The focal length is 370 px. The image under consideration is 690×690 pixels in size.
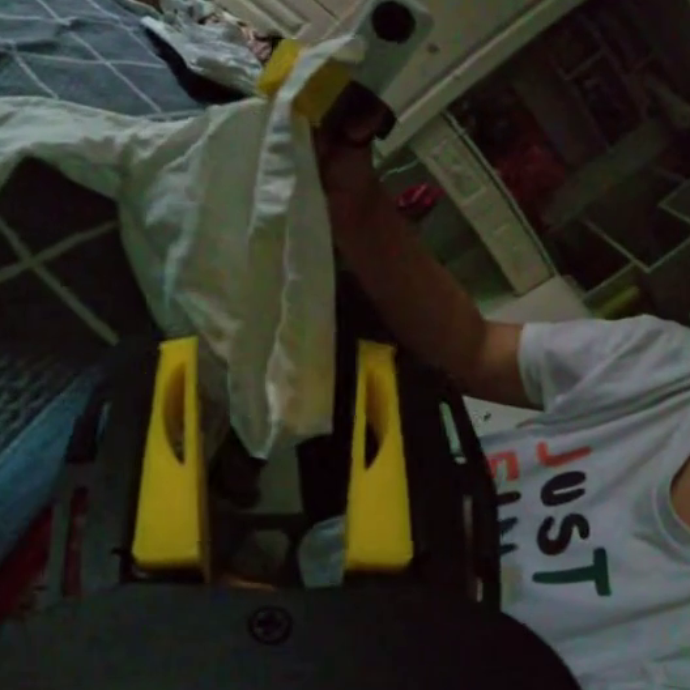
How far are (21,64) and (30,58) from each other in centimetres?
3.5

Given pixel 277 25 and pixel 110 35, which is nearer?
pixel 110 35

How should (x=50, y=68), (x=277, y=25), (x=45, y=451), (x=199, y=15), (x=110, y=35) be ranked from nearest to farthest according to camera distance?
1. (x=45, y=451)
2. (x=50, y=68)
3. (x=110, y=35)
4. (x=199, y=15)
5. (x=277, y=25)

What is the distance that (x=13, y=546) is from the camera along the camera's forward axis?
128 mm

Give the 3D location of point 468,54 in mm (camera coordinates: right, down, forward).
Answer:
(536, -1119, 1161)

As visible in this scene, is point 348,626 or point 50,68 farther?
point 50,68

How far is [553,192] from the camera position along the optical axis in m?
1.58

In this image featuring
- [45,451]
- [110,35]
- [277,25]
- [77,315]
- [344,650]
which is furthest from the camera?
[277,25]

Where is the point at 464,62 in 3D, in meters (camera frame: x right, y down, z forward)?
(0.519, -1.091, 1.180)

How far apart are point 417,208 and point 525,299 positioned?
68.8 cm

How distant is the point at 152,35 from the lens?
24.72 inches

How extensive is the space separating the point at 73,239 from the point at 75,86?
0.34 meters

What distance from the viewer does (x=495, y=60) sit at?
3.803 ft

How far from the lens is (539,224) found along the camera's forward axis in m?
1.66

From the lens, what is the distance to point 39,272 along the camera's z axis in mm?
217

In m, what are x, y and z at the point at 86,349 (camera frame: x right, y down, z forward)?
(-0.188, 0.004, 0.227)

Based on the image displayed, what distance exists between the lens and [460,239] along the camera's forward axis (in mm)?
1888

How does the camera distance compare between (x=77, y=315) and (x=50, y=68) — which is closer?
(x=77, y=315)

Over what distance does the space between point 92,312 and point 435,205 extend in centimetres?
165.5

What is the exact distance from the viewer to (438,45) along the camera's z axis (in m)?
1.15

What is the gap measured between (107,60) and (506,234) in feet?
5.38

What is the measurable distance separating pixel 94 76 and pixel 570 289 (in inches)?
72.22

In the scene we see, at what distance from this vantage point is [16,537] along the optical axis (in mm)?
131
